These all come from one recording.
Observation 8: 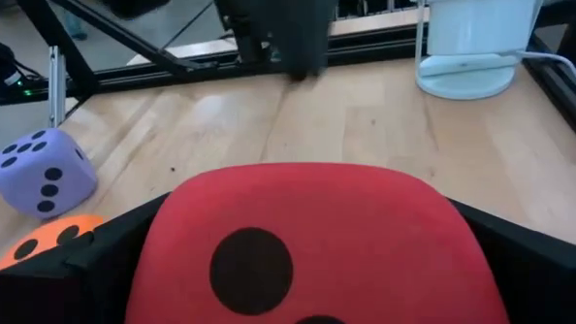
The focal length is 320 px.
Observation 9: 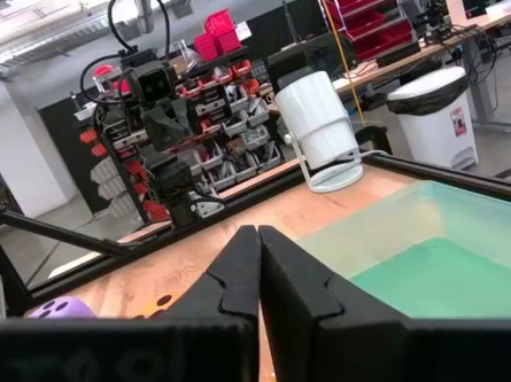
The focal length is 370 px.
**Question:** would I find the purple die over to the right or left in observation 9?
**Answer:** Left.

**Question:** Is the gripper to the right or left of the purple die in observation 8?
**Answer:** Right.

